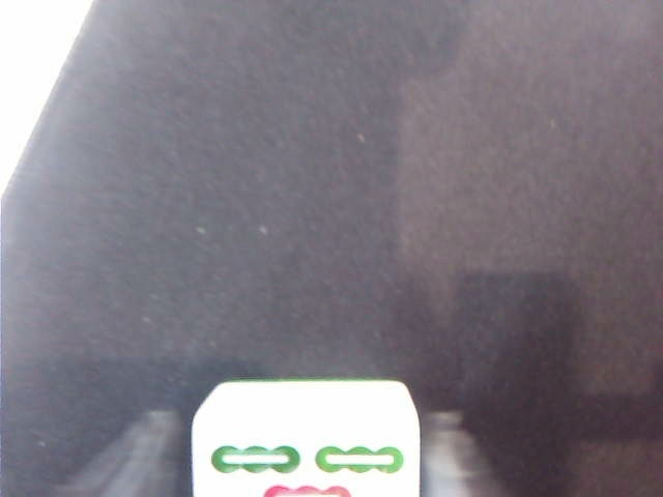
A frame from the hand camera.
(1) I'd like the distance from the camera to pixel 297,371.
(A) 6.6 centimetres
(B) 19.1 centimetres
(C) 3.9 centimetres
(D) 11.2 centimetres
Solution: D
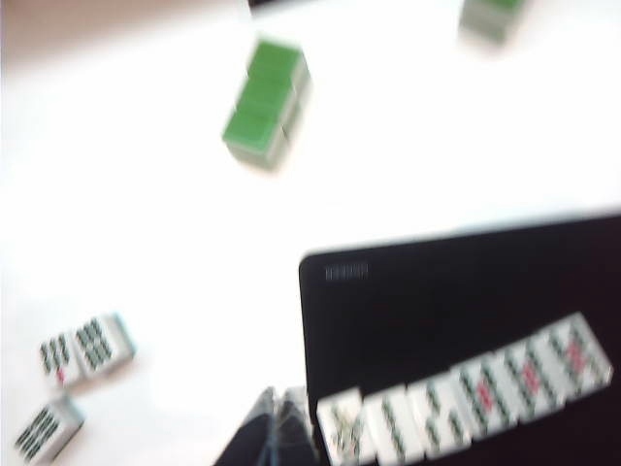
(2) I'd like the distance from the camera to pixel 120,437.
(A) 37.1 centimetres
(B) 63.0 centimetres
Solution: A
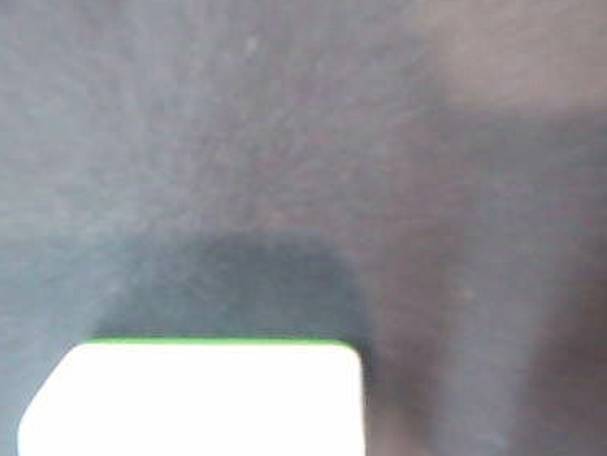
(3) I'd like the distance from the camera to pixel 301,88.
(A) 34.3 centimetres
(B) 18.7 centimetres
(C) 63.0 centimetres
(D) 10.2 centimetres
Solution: D
